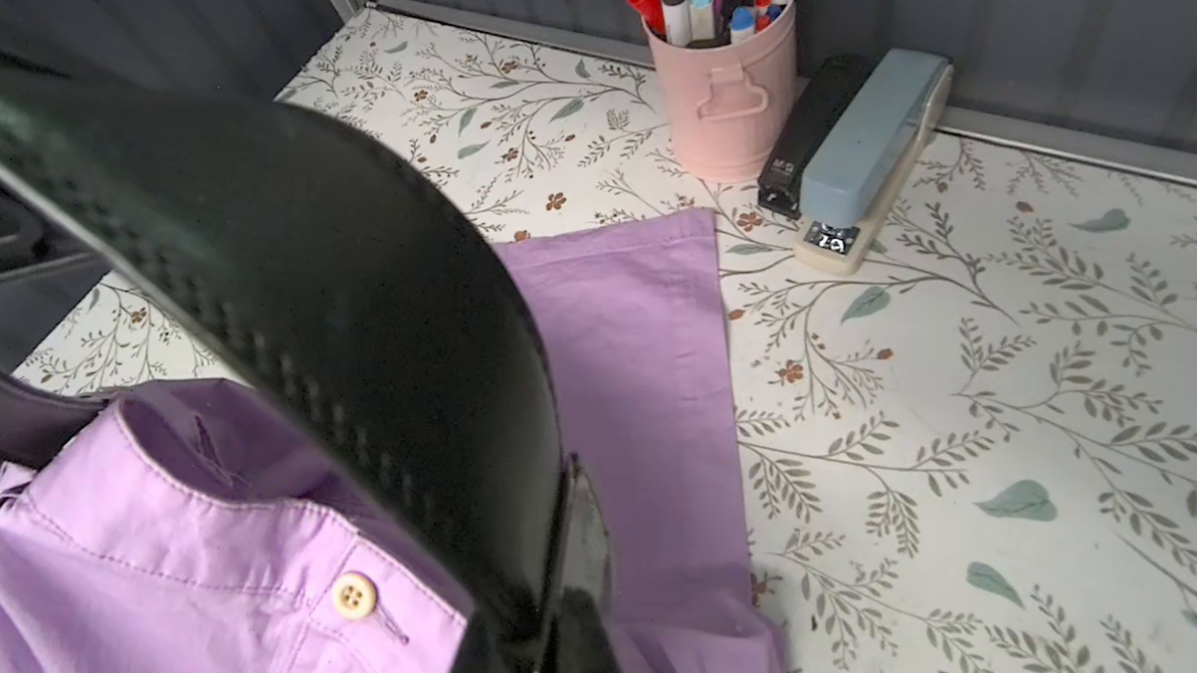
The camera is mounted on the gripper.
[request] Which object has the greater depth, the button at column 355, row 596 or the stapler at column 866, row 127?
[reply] The stapler
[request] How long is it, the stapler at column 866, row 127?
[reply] 6 inches
